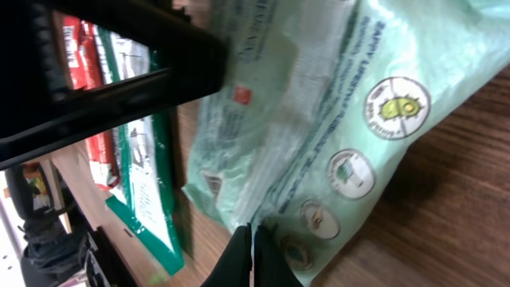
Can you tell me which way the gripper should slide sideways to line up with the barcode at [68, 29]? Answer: left
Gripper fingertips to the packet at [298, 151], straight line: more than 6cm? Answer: no
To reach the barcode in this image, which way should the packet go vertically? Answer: up
